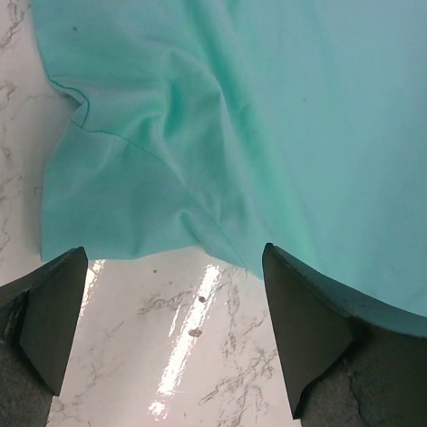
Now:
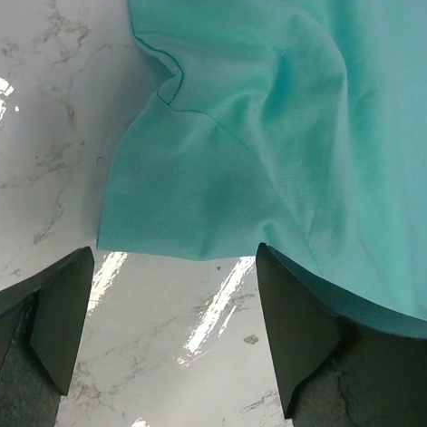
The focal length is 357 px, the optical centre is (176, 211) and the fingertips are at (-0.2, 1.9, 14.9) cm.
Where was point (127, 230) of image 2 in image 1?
[66, 239]
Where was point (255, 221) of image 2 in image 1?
[173, 216]
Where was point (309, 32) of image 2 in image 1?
[187, 63]
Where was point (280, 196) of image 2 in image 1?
[190, 193]
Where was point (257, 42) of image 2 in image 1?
[150, 75]
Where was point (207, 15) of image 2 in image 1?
[107, 61]
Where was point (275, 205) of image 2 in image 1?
[187, 201]
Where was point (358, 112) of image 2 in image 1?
[242, 123]
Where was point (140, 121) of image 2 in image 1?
[62, 144]
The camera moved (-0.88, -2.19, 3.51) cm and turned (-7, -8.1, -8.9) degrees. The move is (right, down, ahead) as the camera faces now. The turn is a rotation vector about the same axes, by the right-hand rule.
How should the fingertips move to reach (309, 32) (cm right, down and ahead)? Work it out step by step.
In image 1: (187, 63)
Lens distortion: small
Without the rotation = (187, 63) rotated by (7, 8.1, 8.9) degrees = (269, 13)
Parallax in x = 269 - 309 = -40 px
Pixels from centre = 269 - 176 = 93 px
Depth = (focal length * move right - pixels from centre * move ahead) / parallax = (357 * (-0.88) - 93 * 3.51) / (-40) = (-314.16 - 326.43) / (-40) = -640.59 / (-40) = 16.0 cm
Right of the camera ≈ 6.1 cm
Down from the camera ≈ -8.2 cm
Offset = (right, down, depth) - fingertips = (6.1, -8.2, 16.0) - (-0.2, 1.9, 14.9) = (6.3, -10.1, 1.1) cm
Between the fingers? no
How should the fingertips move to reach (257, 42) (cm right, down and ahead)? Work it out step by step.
In image 1: (150, 75)
Lens distortion: small
Without the rotation = (150, 75) rotated by (7, 8.1, 8.9) degrees = (227, 23)
Parallax in x = 227 - 257 = -30 px
Pixels from centre = 227 - 176 = 51 px
Depth = (focal length * move right - pixels from centre * move ahead) / parallax = (357 * (-0.88) - 51 * 3.51) / (-30) = (-314.16 - 179.01) / (-30) = -493.17 / (-30) = 16.4 cm
Right of the camera = (x - centre x) * depth / focal length = (257 - 176) * 16.4 / 357 = 3.7 cm
Down from the camera = (y - centre y) * depth / focal length = (42 - 211) * 16.4 / 357 = -7.8 cm
Offset = (right, down, depth) - fingertips = (3.7, -7.8, 16.4) - (-0.2, 1.9, 14.9) = (3.9, -9.7, 1.5) cm
Between the fingers? no
